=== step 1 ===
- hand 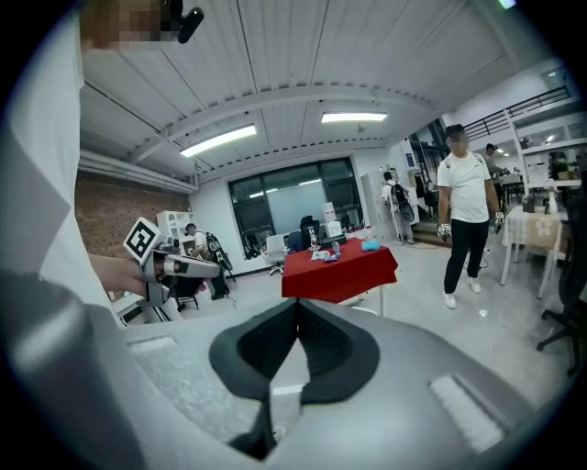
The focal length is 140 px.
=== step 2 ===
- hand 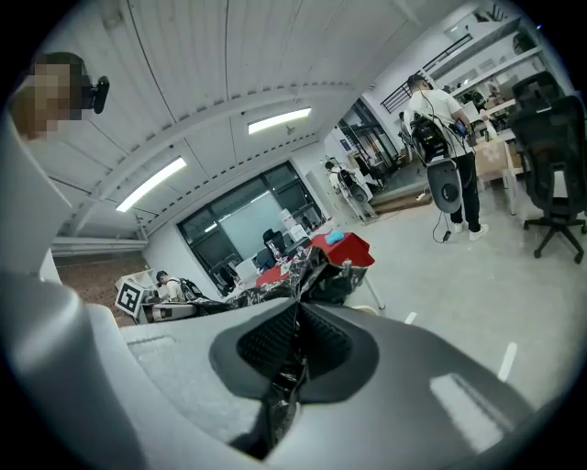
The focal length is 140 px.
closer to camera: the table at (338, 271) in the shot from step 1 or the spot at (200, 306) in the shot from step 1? the table at (338, 271) in the shot from step 1
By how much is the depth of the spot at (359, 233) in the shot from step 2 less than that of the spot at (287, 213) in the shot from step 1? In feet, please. 3.0 ft
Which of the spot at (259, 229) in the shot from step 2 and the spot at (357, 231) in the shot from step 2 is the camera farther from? the spot at (259, 229) in the shot from step 2
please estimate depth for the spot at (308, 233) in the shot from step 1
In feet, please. 9.6 ft
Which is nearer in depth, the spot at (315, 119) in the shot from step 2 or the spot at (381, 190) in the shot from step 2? the spot at (315, 119) in the shot from step 2
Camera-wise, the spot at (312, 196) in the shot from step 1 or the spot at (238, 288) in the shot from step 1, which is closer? the spot at (238, 288) in the shot from step 1
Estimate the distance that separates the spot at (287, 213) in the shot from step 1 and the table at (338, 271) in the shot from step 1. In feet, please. 9.9 ft
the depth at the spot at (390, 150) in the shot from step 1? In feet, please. 11.3 ft
